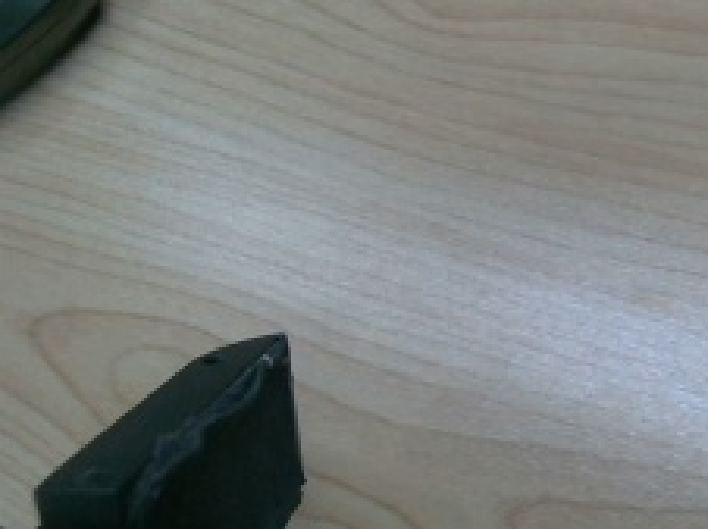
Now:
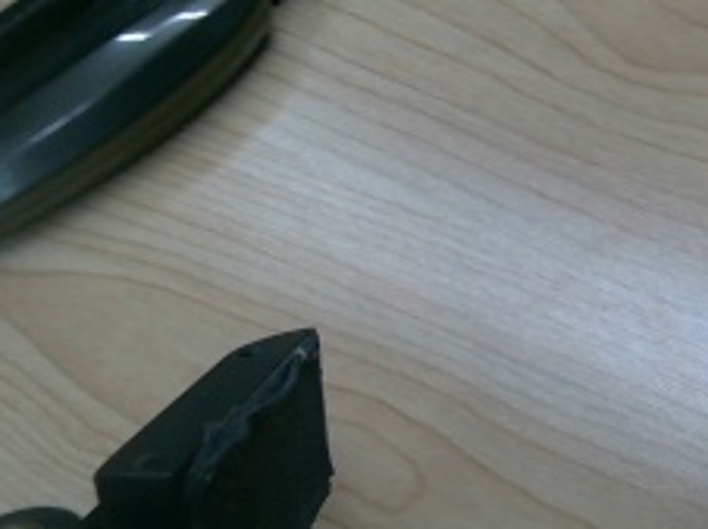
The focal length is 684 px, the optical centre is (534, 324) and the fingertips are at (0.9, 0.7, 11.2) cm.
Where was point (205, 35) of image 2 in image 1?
[23, 3]
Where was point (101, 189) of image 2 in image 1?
out of view
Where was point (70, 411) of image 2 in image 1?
out of view
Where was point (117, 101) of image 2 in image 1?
out of view
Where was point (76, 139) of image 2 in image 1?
out of view
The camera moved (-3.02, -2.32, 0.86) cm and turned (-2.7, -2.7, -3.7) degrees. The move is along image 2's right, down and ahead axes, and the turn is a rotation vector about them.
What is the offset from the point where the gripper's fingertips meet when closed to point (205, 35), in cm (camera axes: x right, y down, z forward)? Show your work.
Same point in image 1: (23, 3)
Lens distortion: small
Corrected for the turn = (23, 3) rotated by (2.7, 2.7, 3.7) degrees = (82, -57)
Disparity in x = 82 - 205 = -123 px
Pixels from centre = 82 - 534 = -452 px
Depth = (focal length * move right - pixels from centre * move ahead) / disparity = (684 * (-3.02) - (-452) * 0.86) / (-123) = (-2065.68 - (-388.72)) / (-123) = -1676.96 / (-123) = 13.6 cm
Right of the camera ≈ -6.7 cm
Down from the camera ≈ -5.9 cm
From the fingertips = (right, down, depth) - fingertips = (-6.7, -5.9, 13.6) - (0.9, 0.7, 11.2) = (-7.6, -6.6, 2.4) cm
If I closed now, would that point be between the fingertips? no
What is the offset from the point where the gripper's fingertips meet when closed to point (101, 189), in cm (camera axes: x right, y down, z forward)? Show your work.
Same point in image 1: out of view, so can't triangulate
Depth ≈ 14.2 cm
Right of the camera = (x - centre x) * depth / focal length = (101 - 534) * 14.2 / 684 = -9.0 cm
Down from the camera = (y - centre y) * depth / focal length = (189 - 324) * 14.2 / 684 = -2.8 cm
From the fingertips = (right, down, depth) - fingertips = (-9.0, -2.8, 14.2) - (0.9, 0.7, 11.2) = (-9.9, -3.5, 3.0) cm
If I closed now, would that point be between the fingertips? no
